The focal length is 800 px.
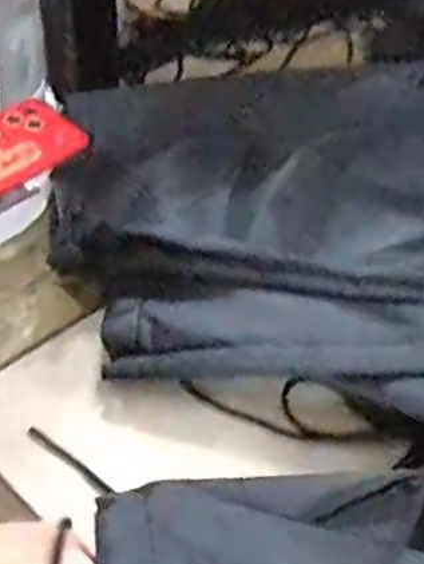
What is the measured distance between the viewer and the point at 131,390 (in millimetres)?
484

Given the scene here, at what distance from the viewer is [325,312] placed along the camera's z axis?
50.1 cm

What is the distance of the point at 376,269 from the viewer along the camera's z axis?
55.4 cm

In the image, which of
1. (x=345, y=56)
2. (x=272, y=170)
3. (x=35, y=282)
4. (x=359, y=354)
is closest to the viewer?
(x=359, y=354)

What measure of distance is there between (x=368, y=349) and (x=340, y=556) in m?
0.159

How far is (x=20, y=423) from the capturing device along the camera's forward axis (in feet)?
1.536

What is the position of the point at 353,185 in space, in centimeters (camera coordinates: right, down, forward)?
(10.8, -7.2, 63.7)

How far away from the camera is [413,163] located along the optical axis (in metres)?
0.638

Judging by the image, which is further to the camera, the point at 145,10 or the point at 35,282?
the point at 145,10

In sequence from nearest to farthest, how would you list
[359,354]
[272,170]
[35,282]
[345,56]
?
[359,354]
[35,282]
[272,170]
[345,56]

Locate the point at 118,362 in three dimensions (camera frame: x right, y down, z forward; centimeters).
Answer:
(-5.7, 5.0, 48.2)

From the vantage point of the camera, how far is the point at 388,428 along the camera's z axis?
47.0 cm

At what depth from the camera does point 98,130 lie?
0.680 meters

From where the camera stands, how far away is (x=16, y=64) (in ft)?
2.318

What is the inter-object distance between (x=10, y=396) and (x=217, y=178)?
249 millimetres

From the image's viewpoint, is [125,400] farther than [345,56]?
No

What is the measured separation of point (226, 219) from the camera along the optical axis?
593 millimetres

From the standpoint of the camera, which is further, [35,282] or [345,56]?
[345,56]

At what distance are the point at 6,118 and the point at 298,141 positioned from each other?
24.1 centimetres

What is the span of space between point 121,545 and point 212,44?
1.972 feet

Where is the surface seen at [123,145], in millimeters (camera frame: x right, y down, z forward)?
(-72, -109, 661)

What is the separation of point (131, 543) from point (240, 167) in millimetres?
381

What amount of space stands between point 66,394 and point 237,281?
12.9 centimetres
